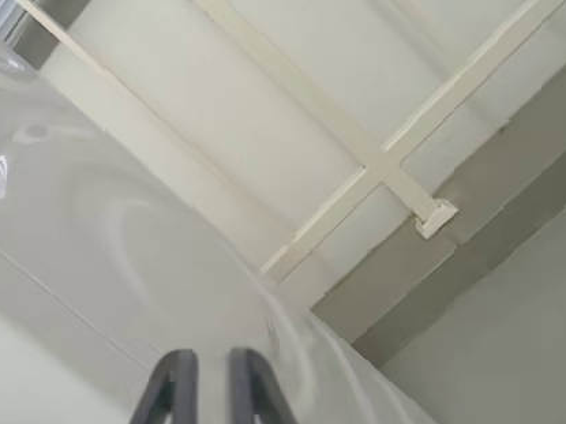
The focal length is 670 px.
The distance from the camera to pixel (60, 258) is 41.0 cm.
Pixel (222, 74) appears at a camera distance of 109.7 cm.
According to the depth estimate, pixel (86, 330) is 35.5 cm from the camera.
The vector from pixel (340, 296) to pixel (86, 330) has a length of 86.8 cm.
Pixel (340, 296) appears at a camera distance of 119.4 cm.
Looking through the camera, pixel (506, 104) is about 119.7 cm away.
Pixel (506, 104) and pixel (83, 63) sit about 70.2 cm from each other.
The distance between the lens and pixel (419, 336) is 116.1 cm.
